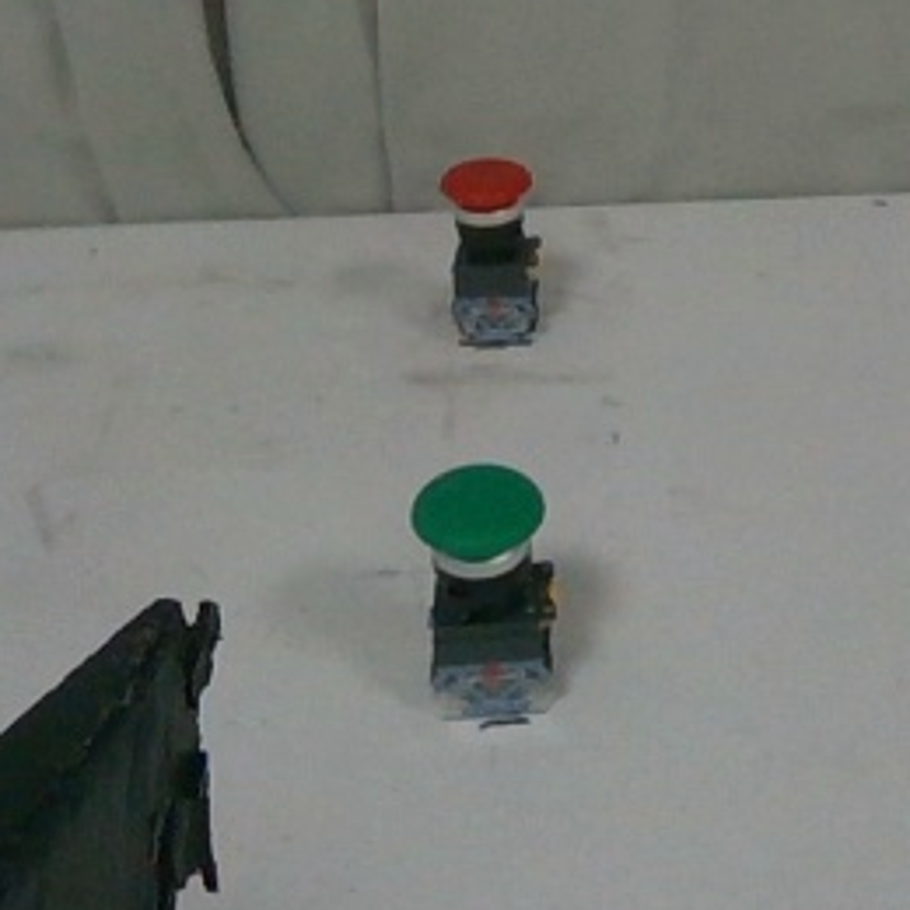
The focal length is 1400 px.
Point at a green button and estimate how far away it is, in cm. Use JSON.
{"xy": [474, 512], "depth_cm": 40.1}
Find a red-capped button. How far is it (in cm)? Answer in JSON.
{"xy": [481, 187], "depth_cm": 57.2}
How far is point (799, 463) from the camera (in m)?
0.534
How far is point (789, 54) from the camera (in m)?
0.660
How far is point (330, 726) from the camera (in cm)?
43.0
